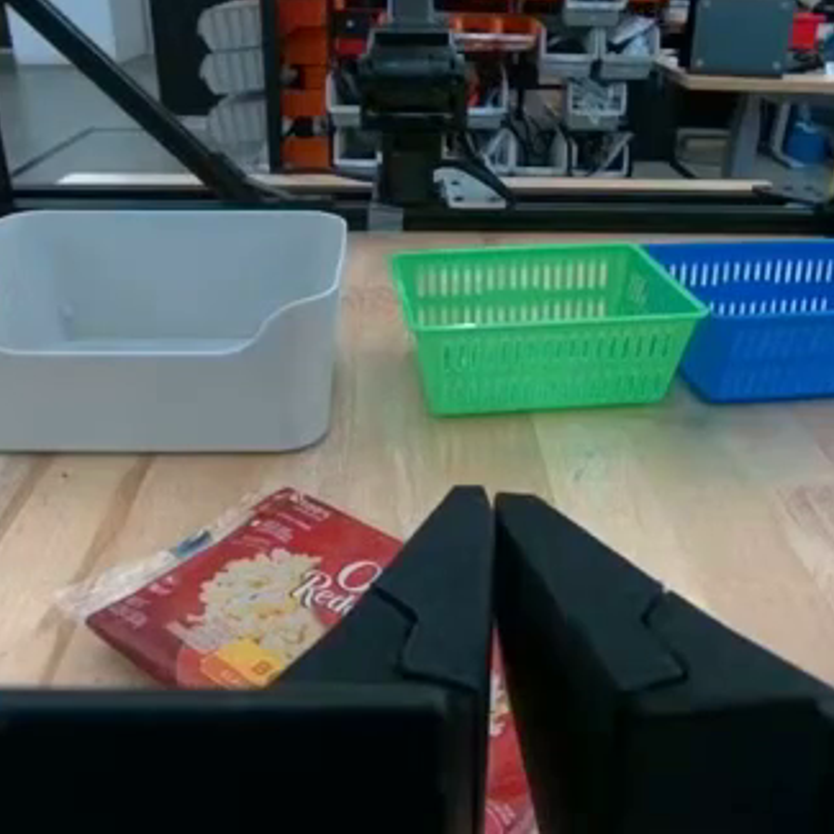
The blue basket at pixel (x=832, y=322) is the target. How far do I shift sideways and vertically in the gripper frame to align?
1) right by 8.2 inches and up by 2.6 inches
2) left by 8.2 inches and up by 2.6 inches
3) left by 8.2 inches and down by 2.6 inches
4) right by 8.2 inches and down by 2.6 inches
4) right by 8.2 inches and down by 2.6 inches
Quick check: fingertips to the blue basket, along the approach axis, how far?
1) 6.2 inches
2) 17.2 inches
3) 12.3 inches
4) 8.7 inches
3) 12.3 inches
